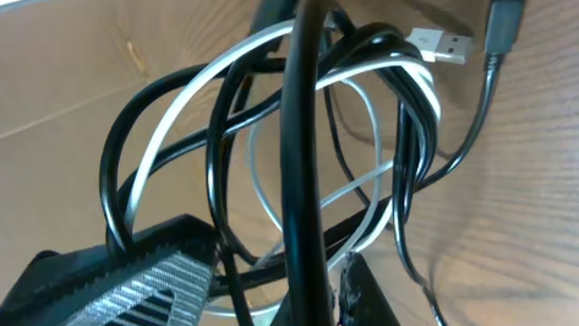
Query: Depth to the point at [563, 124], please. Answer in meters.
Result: 0.141 m
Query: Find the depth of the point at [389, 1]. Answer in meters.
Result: 0.186 m
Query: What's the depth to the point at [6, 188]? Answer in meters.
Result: 0.778 m
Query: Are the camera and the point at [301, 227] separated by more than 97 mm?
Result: No
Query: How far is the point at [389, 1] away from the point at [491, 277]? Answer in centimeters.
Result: 16.3 cm
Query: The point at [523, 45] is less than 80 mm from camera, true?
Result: No
